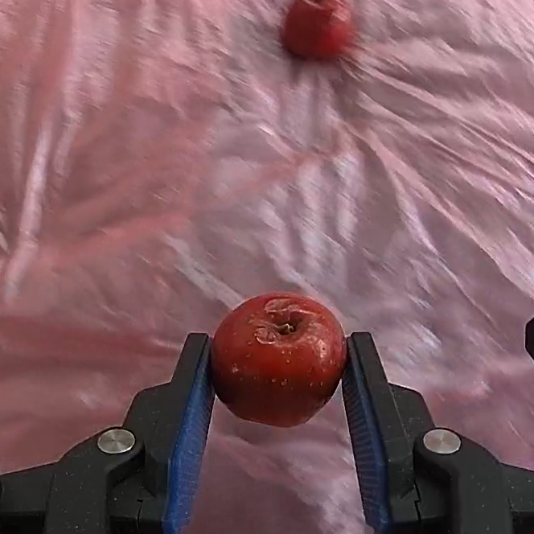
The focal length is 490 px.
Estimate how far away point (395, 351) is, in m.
0.15
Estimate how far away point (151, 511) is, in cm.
6.5
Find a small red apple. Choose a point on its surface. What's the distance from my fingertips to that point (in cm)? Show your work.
Where the fingertips would meet: at (273, 348), depth: about 13.1 cm
Small red apple: at (278, 354), depth: about 10.0 cm
Ahead = object depth - fingertip depth = 10.0 - 13.1 = -3.1 cm
Right of the fingertips: about 0.1 cm
Down from the fingertips: about -0.7 cm
Distance = sqrt(ahead^2 + right^2 + down^2) = sqrt((-3.1)^2 + 0.1^2 + (-0.7)^2) = 3.2 cm
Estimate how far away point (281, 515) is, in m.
0.13
